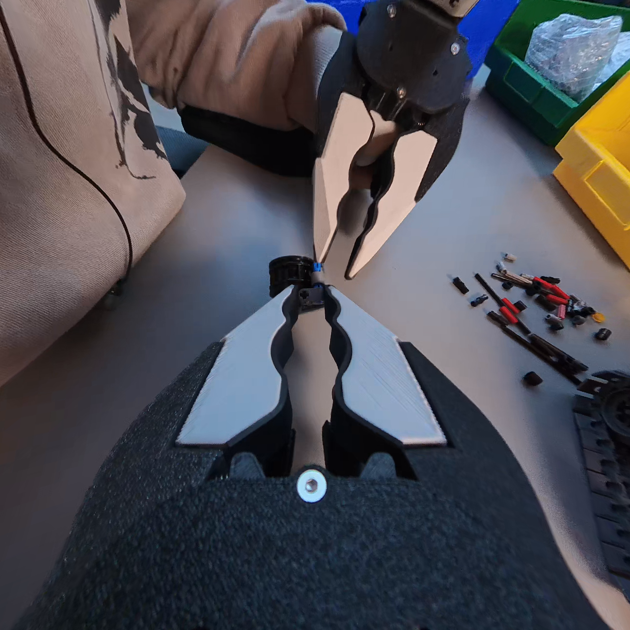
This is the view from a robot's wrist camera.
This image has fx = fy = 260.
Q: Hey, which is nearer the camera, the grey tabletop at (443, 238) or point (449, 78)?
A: point (449, 78)
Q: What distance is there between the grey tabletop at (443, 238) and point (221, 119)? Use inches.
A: 9.8
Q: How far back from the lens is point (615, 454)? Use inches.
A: 6.7
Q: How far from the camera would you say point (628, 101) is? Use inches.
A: 11.1
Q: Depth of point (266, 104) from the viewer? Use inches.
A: 9.3
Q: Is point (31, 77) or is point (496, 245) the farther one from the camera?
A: point (496, 245)
